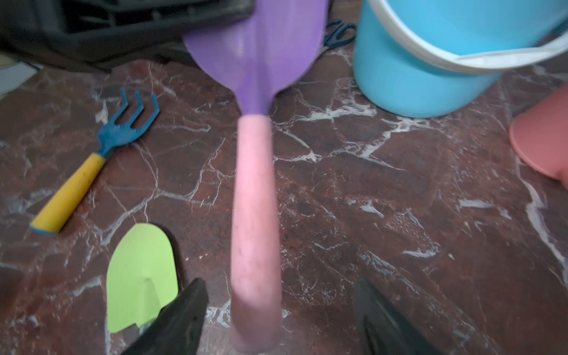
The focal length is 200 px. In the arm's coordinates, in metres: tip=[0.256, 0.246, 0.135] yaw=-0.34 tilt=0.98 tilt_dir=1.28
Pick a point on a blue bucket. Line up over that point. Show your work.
Blue bucket: at (423, 70)
Going straight down, the gripper lands at: (280, 288)
Offset right in the picture ~ 0.143 m
Offset up in the picture ~ 0.184 m
Picture right, in the arm's axes = (cos(yaw), sin(yaw)) = (cos(-0.34), sin(-0.34)) = (0.943, -0.333)
Picture up, in the arm's axes = (-sin(yaw), cos(yaw)) = (0.333, 0.943)
Move = offset right * picture right + offset up * picture up = 0.143 * (0.943, -0.333) + 0.184 * (0.333, 0.943) = (0.196, 0.126) m
Target = tip + move = (0.256, 0.246) + (0.196, 0.126) = (0.452, 0.372) m
Distance to move = sqrt(0.196**2 + 0.126**2) = 0.233 m
Already lined up (within 0.02 m)? 0.233 >= 0.02, so no
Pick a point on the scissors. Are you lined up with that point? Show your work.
Scissors: at (332, 40)
Going straight down, the gripper lands at: (280, 288)
Offset right in the picture ~ 0.084 m
Offset up in the picture ~ 0.361 m
Picture right, in the arm's axes = (cos(yaw), sin(yaw)) = (cos(-0.34), sin(-0.34)) = (0.943, -0.333)
Picture up, in the arm's axes = (-sin(yaw), cos(yaw)) = (0.333, 0.943)
Move = offset right * picture right + offset up * picture up = 0.084 * (0.943, -0.333) + 0.361 * (0.333, 0.943) = (0.199, 0.312) m
Target = tip + move = (0.256, 0.246) + (0.199, 0.312) = (0.455, 0.558) m
Distance to move = sqrt(0.199**2 + 0.312**2) = 0.370 m
Lined up (within 0.02 m)? 0.370 >= 0.02, so no
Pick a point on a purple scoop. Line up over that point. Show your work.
Purple scoop: at (257, 54)
Going straight down, the gripper lands at: (280, 288)
Offset right in the picture ~ -0.009 m
Offset up in the picture ~ 0.098 m
Picture right, in the arm's axes = (cos(yaw), sin(yaw)) = (cos(-0.34), sin(-0.34)) = (0.943, -0.333)
Picture up, in the arm's axes = (-sin(yaw), cos(yaw)) = (0.333, 0.943)
Move = offset right * picture right + offset up * picture up = -0.009 * (0.943, -0.333) + 0.098 * (0.333, 0.943) = (0.024, 0.095) m
Target = tip + move = (0.256, 0.246) + (0.024, 0.095) = (0.280, 0.341) m
Distance to move = sqrt(0.024**2 + 0.095**2) = 0.098 m
Already lined up (within 0.02 m)? 0.098 >= 0.02, so no
